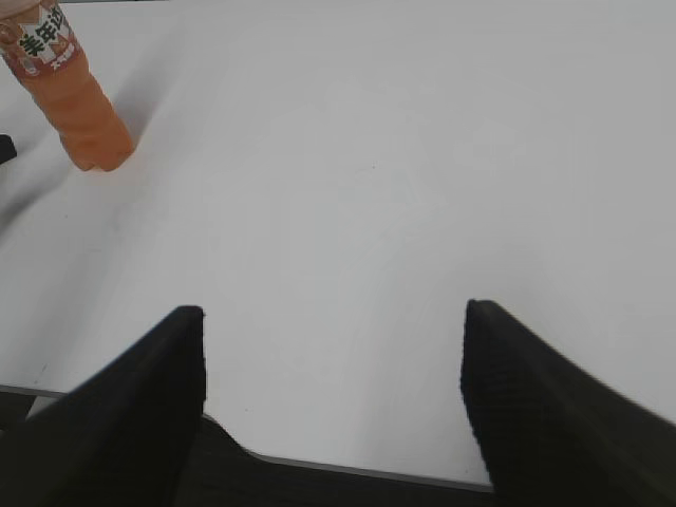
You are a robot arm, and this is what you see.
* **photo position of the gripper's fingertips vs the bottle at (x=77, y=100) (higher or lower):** Lower.
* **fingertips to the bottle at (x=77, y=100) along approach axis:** 29.3 cm.
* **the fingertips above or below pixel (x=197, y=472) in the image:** Above.
